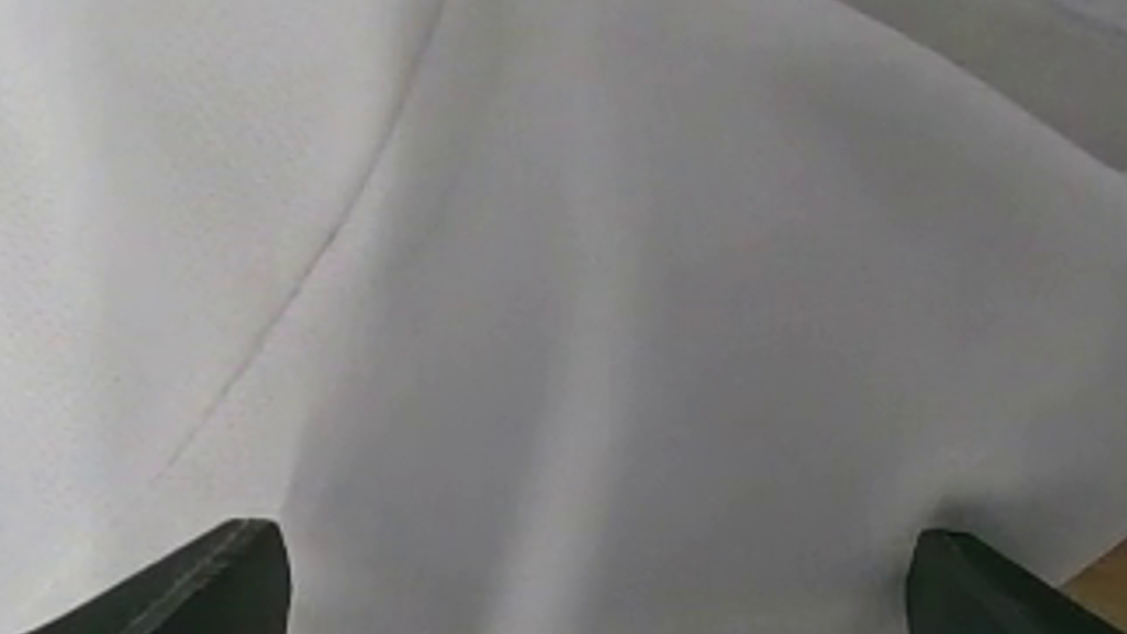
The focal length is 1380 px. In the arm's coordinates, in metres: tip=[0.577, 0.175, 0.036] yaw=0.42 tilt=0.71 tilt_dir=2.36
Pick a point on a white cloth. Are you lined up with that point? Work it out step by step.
White cloth: at (61, 145)
Going straight down, the gripper lands at: (605, 540)
Offset right in the picture ≈ -0.069 m
Offset up in the picture ≈ 0.043 m
Picture right, in the arm's axes = (cos(yaw), sin(yaw)) = (cos(0.42), sin(0.42)) = (0.913, 0.408)
Picture up, in the arm's axes = (-sin(yaw), cos(yaw)) = (-0.408, 0.913)
Move = offset right × picture right + offset up × picture up = -0.069 × (0.913, 0.408) + 0.043 × (-0.408, 0.913) = (-0.081, 0.011) m
Goal = tip + move = (0.577, 0.175) + (-0.081, 0.011) = (0.496, 0.186) m
Length of the move = √((-0.081)² + 0.011²) = 0.082 m
Lined up (within 0.02 m)? 0.082 ≥ 0.02, so no
